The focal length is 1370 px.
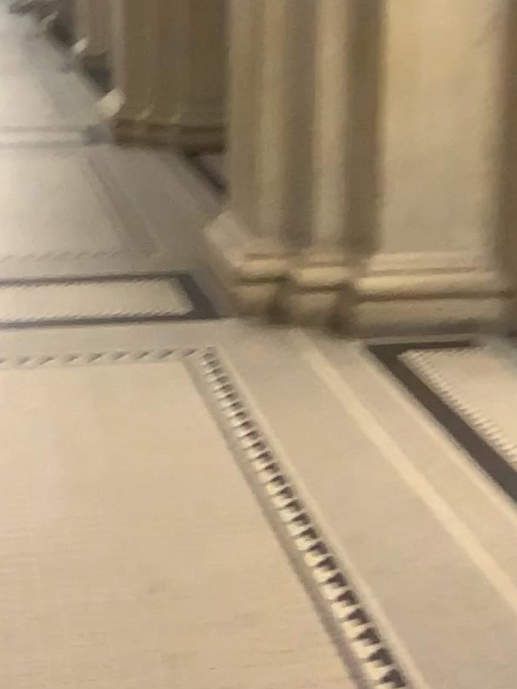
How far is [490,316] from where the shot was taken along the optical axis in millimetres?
4871

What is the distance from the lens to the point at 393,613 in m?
2.97

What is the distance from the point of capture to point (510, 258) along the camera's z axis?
4.84 meters

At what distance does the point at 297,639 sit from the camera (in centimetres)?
286

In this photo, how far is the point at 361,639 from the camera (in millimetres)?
2875

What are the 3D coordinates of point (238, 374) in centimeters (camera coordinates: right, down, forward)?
(-6, 9, 439)

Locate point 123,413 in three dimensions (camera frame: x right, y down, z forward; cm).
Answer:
(-40, 20, 404)

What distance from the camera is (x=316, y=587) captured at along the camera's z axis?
10.1 ft

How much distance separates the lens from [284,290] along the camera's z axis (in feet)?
16.3

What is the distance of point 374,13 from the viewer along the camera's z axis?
4714 mm

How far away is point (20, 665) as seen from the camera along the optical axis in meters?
2.74
